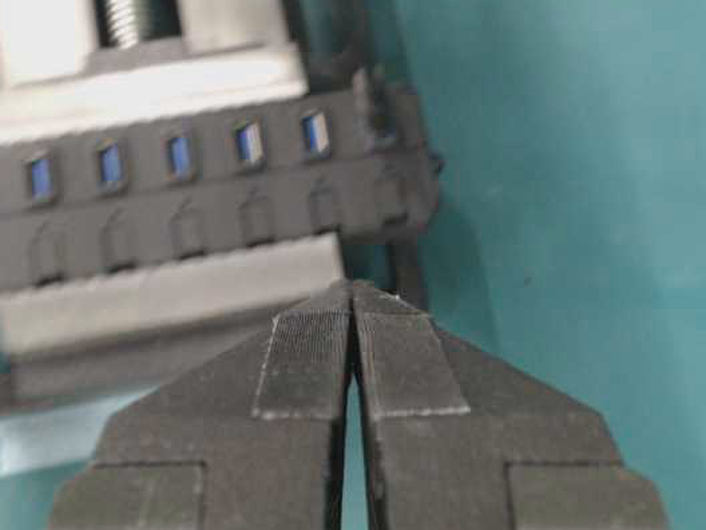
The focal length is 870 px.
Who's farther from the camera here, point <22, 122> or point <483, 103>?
point <483, 103>
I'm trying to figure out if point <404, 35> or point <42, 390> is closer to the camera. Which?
Point <42, 390>.
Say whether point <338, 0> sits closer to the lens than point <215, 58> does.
no
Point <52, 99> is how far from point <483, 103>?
That's roughly 6.1in.
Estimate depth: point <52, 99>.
Roughly 10.4in.
